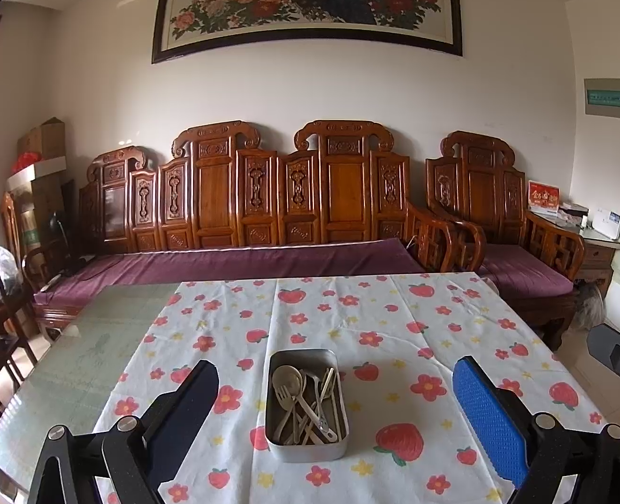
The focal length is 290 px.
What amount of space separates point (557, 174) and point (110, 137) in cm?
303.9

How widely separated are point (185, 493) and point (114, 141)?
76.43 inches

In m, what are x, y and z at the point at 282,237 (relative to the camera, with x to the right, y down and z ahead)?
(-0.146, -0.080, 1.549)

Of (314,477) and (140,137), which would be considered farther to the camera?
(140,137)

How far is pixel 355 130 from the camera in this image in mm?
1447

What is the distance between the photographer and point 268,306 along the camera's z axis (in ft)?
2.545

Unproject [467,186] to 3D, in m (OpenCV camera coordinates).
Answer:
(0.889, -0.395, 1.477)

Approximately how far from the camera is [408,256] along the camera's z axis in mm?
1319

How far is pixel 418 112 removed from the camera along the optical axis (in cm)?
143.2

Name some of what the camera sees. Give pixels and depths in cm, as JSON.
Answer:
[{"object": "strawberry-print tablecloth", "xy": [384, 327], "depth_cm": 66.9}, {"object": "carved wooden sofa", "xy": [261, 203], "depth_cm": 152.7}, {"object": "grey metal tin", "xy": [307, 450], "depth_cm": 33.8}, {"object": "armchair", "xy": [493, 203], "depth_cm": 148.1}]

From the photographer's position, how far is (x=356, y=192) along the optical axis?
1510mm

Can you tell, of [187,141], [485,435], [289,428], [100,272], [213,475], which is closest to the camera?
[485,435]

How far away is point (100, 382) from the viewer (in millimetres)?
486

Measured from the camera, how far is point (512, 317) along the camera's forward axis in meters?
0.657

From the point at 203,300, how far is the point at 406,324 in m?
0.572

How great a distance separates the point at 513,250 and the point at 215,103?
6.158ft

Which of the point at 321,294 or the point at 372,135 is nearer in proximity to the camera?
the point at 321,294

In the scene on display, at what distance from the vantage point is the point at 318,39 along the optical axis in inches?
51.21
